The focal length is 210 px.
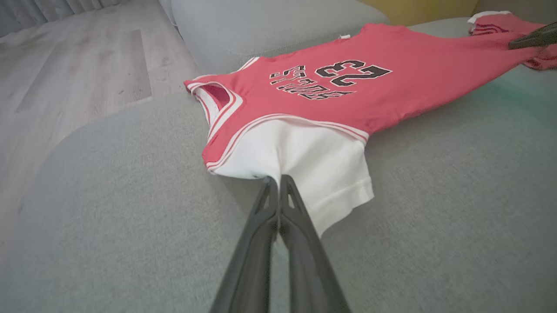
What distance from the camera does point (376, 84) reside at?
0.279m

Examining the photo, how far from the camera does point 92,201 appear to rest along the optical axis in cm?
22.5

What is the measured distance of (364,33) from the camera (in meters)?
0.424

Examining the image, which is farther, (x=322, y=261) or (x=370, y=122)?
(x=370, y=122)

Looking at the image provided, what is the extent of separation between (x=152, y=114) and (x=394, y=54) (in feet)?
1.297

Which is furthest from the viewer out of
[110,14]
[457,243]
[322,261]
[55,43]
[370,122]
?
[110,14]

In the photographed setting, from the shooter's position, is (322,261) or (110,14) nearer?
(322,261)

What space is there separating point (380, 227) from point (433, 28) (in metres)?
0.558

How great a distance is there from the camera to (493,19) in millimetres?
367

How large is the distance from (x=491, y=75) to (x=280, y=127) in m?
0.273

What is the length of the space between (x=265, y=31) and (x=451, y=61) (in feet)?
1.424

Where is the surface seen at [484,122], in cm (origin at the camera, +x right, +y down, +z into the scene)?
(25.4, -5.3, 25.0)

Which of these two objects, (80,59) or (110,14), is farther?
(110,14)

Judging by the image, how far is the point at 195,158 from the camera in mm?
244

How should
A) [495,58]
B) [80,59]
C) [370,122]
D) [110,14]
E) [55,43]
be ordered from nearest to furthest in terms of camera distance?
[370,122]
[495,58]
[80,59]
[55,43]
[110,14]

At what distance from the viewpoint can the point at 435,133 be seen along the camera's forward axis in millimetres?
242

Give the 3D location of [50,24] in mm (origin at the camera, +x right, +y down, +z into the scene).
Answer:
(-2550, -1588, 2193)

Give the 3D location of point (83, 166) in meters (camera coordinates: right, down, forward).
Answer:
(-0.249, 0.001, 0.264)

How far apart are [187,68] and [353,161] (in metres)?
1.319

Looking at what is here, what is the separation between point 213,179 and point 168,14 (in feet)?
6.154

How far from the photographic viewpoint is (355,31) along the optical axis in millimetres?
590

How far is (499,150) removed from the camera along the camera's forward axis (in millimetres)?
226

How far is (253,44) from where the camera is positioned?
53.2 centimetres
